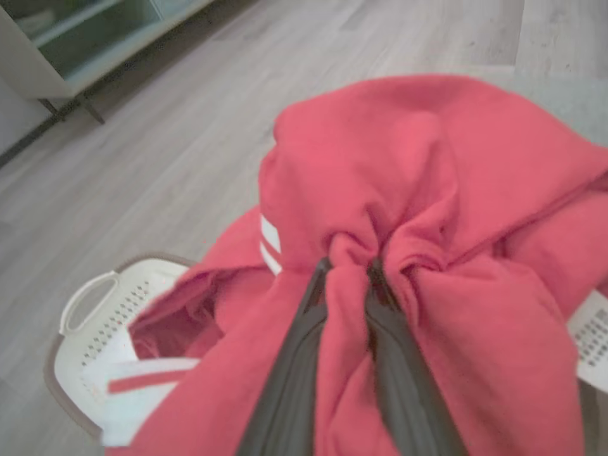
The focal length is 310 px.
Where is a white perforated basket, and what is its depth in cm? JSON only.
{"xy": [149, 273], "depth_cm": 54.9}
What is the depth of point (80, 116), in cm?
133.4
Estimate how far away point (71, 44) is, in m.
1.208
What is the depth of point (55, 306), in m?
0.718
